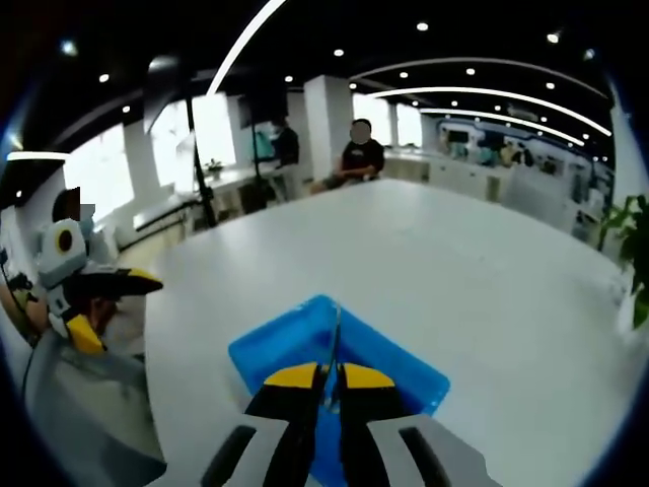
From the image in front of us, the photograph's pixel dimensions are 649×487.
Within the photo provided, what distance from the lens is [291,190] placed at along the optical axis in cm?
234.3

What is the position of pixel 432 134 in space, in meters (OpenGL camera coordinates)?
(3.066, 3.625, -4.989)

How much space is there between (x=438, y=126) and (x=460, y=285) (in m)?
6.554

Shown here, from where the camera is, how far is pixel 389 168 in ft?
9.541

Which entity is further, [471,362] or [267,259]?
[267,259]

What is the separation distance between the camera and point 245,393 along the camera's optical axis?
188 millimetres

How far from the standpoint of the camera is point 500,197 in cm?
243.0

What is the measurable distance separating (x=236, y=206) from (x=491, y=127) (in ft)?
17.532

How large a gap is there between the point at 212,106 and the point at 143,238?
9.087ft

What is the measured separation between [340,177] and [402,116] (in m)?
4.420

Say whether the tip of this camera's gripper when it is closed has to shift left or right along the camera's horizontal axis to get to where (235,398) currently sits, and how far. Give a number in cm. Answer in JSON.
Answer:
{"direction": "left", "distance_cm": 10.2}

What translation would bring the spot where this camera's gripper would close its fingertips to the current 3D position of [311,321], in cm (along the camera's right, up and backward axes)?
(-2.2, -1.1, -11.7)

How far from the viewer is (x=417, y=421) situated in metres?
0.049

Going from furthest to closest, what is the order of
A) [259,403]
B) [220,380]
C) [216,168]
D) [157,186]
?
1. [157,186]
2. [216,168]
3. [220,380]
4. [259,403]

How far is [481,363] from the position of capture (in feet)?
0.600

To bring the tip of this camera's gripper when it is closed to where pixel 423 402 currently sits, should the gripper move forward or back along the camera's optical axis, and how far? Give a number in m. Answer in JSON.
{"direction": "forward", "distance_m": 0.025}

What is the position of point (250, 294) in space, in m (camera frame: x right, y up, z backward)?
(-0.127, -0.060, -0.339)

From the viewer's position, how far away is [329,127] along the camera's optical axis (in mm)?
3138

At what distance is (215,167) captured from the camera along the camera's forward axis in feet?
8.243

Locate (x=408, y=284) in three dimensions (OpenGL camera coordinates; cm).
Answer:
(13.0, -4.2, -33.0)

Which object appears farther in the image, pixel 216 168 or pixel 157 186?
pixel 157 186

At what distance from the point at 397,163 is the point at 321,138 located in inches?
55.92

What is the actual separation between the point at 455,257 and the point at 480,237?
5.94 inches

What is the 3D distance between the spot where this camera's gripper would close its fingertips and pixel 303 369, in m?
0.035

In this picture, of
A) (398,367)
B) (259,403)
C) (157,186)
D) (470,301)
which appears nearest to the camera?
(259,403)

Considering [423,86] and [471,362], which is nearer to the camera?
[471,362]

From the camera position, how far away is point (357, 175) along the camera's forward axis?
200.7 centimetres
